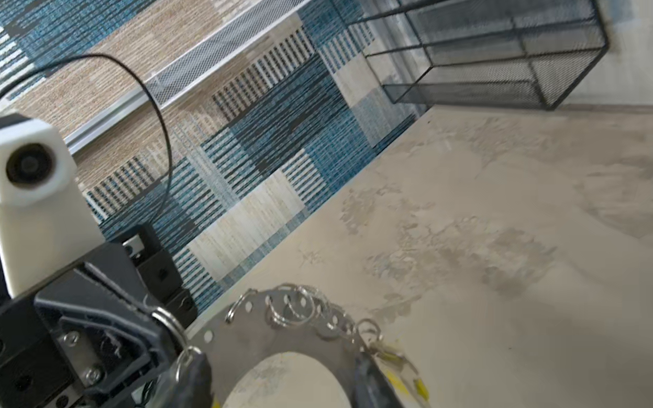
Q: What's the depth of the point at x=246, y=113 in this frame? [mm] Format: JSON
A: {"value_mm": 716}
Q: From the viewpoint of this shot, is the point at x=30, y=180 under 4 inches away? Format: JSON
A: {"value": false}
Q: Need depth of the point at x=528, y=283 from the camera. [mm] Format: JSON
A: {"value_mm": 410}
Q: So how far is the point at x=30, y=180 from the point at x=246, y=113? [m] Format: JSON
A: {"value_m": 0.588}
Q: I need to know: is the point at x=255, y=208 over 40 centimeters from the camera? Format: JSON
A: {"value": true}
